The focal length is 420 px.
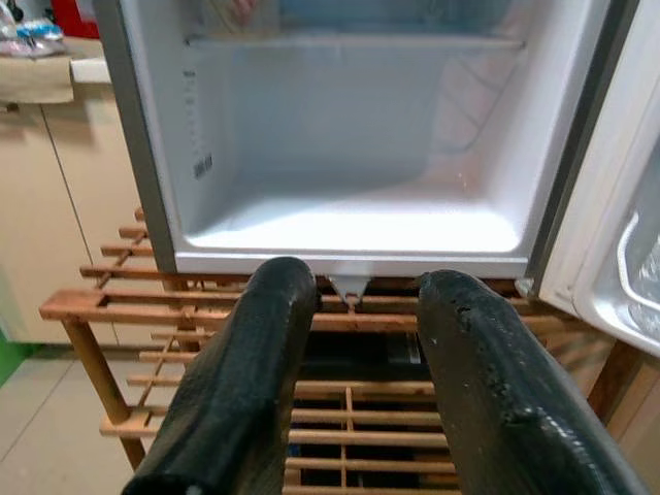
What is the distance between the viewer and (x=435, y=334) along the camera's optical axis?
0.288 feet

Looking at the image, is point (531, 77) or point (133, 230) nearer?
point (531, 77)

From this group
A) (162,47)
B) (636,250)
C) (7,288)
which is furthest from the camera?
(7,288)

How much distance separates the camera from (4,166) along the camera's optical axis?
2.823 feet

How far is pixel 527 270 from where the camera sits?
0.43 m

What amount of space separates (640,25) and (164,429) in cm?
35.9

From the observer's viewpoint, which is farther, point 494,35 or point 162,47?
point 494,35

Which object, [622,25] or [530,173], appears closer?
[622,25]

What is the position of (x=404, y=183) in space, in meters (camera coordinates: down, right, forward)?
(-0.079, 0.103, 0.575)

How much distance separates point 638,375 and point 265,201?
0.45 meters

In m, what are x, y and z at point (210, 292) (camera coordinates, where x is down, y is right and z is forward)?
(0.055, -0.127, 0.444)

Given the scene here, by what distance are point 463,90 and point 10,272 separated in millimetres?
1075

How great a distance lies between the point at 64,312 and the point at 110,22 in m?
0.26

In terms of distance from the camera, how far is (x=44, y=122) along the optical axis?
2.666ft

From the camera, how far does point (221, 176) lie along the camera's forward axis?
0.53 metres

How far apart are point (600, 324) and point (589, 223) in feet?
0.27

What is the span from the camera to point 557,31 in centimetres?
36.1

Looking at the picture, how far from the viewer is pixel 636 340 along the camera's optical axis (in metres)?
0.28

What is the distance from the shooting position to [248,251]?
0.44 metres

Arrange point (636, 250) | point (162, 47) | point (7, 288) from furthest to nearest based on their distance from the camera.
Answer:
point (7, 288) → point (162, 47) → point (636, 250)

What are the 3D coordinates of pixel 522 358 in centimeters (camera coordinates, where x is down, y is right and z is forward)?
(1.8, 2.9, 6.2)

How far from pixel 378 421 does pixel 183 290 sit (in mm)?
281

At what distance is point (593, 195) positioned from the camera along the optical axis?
1.048ft
